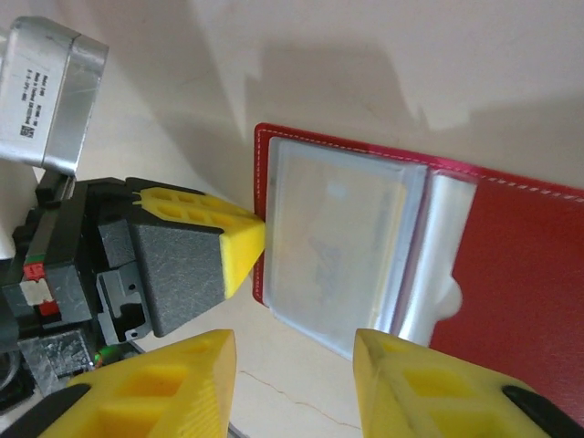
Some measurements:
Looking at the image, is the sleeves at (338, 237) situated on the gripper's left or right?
right
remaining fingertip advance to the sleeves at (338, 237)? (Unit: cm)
6.6 cm
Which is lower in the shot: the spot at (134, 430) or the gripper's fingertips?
the spot at (134, 430)
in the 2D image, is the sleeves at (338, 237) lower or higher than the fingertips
higher
